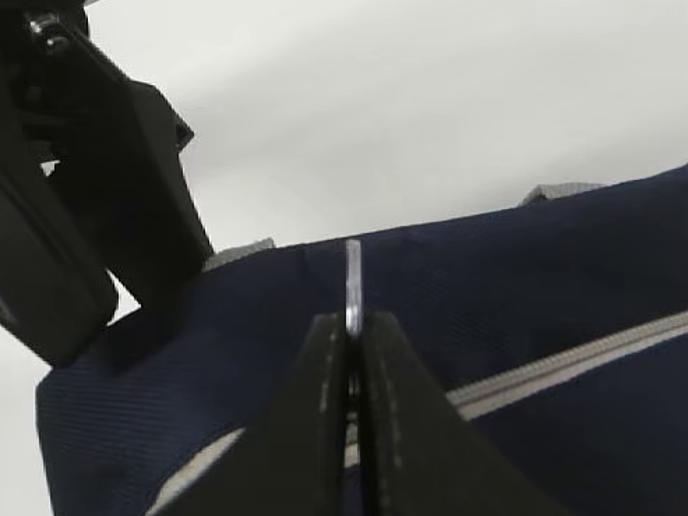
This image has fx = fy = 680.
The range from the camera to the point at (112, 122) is 19.7 centimetres.
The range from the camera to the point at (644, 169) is 43.1 centimetres.
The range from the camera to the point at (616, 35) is 49.9 centimetres.
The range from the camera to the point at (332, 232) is 46.8 centimetres.
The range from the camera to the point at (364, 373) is 9.9 centimetres.
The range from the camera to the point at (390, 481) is 7.2 centimetres.
